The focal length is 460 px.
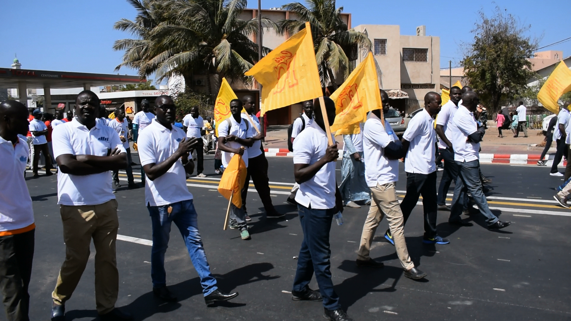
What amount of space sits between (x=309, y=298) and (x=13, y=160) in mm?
2665

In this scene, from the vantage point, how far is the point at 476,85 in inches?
1155

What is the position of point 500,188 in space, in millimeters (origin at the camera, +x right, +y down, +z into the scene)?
(4250, 549, 9164)

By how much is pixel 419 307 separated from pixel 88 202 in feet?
9.54

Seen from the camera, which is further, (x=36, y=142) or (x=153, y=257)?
(x=36, y=142)

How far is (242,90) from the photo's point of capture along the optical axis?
113ft

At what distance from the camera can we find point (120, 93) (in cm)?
3822

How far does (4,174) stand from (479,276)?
4332 mm

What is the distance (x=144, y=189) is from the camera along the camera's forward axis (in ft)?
33.4

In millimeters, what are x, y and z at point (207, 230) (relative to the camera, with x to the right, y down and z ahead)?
(-1128, 1011, 6727)

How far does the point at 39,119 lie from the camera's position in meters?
13.3

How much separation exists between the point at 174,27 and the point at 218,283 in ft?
81.8

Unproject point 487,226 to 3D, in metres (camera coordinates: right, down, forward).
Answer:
(2.81, 0.92, 6.45)

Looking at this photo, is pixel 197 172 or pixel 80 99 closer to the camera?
pixel 80 99

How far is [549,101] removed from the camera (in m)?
8.55

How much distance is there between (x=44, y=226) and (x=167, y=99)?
413cm

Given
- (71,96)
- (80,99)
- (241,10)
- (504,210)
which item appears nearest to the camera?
(80,99)

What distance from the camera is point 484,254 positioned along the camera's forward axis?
5.37m

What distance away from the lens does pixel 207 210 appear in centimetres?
798

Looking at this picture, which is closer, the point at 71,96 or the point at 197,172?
the point at 197,172

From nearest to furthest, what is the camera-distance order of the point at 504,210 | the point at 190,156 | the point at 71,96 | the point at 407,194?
the point at 407,194, the point at 504,210, the point at 190,156, the point at 71,96

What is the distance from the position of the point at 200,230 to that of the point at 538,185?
6.96 metres

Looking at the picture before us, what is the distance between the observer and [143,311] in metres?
4.12
